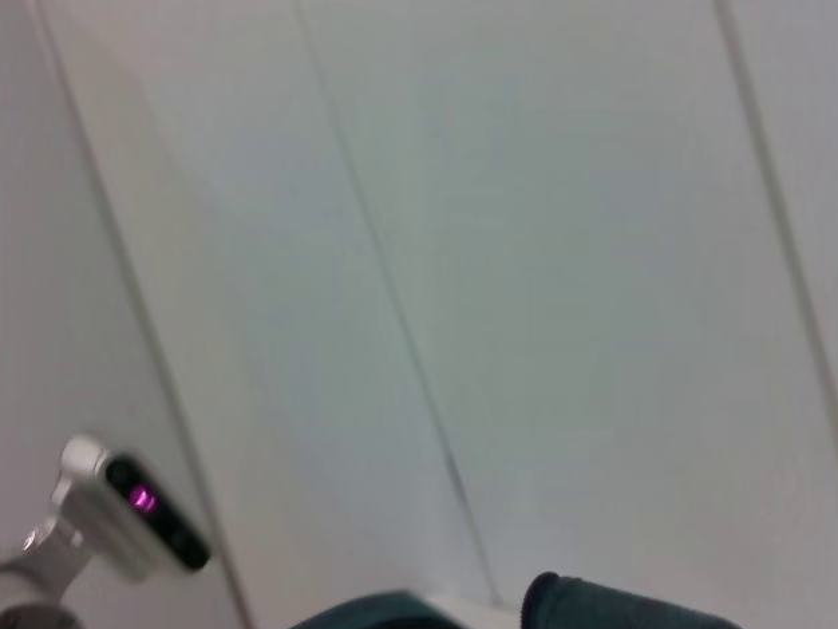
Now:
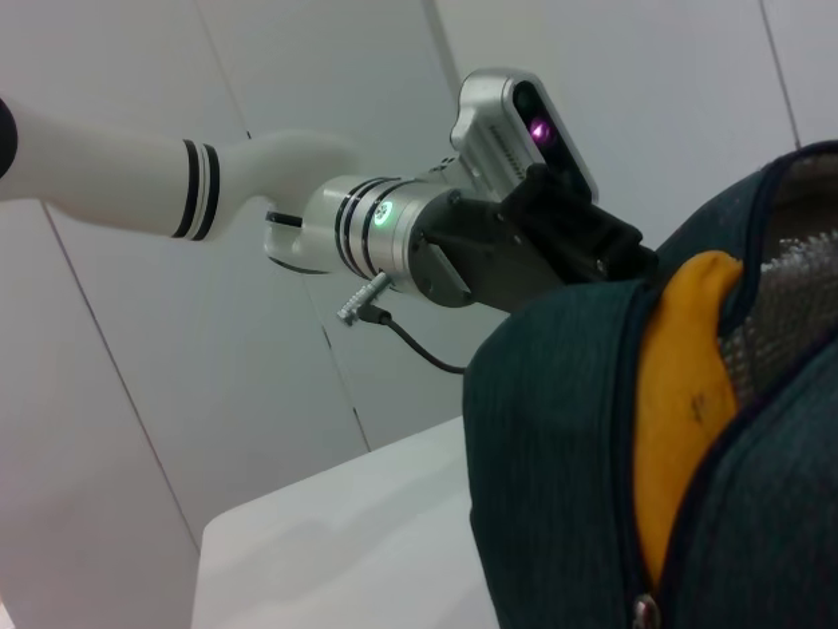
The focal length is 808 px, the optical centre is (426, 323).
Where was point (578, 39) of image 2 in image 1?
[263, 349]
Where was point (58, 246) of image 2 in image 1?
out of view
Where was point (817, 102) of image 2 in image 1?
[458, 438]
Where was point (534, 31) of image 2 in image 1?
[224, 333]
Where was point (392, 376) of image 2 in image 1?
out of view
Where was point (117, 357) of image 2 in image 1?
out of view
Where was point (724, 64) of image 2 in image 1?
[384, 394]
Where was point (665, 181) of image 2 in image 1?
[348, 484]
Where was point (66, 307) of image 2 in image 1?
out of view
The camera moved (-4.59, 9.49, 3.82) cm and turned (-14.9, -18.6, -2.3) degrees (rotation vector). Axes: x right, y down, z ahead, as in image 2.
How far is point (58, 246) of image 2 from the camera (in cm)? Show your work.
Same point in image 1: out of view, so can't triangulate
Depth ≈ 145.6 cm
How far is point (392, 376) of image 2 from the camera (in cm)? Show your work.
Same point in image 1: out of view, so can't triangulate
Depth ≈ 153.3 cm
